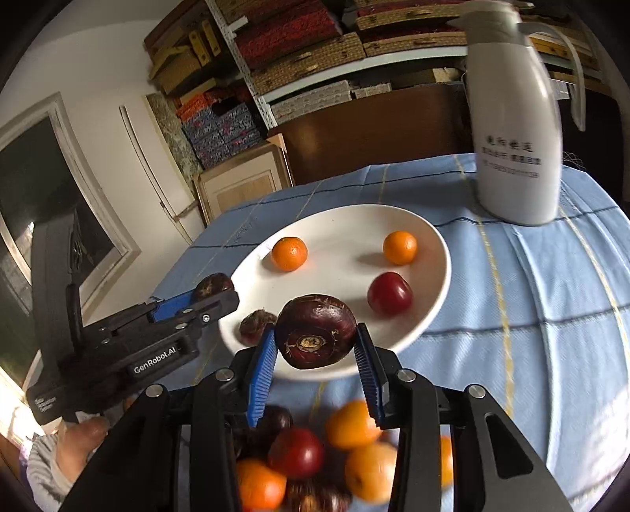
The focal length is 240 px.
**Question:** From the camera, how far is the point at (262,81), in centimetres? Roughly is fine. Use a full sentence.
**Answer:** The point at (262,81) lies at roughly 87 centimetres from the camera.

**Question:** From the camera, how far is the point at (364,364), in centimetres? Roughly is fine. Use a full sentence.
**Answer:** The point at (364,364) lies at roughly 9 centimetres from the camera.

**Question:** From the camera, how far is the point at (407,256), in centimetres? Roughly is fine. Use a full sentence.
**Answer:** The point at (407,256) lies at roughly 24 centimetres from the camera.

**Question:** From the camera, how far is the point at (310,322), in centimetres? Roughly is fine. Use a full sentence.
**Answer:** The point at (310,322) lies at roughly 11 centimetres from the camera.

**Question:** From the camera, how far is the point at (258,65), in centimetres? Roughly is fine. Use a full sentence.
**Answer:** The point at (258,65) lies at roughly 79 centimetres from the camera.

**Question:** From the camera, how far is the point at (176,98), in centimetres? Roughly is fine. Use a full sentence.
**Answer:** The point at (176,98) lies at roughly 108 centimetres from the camera.

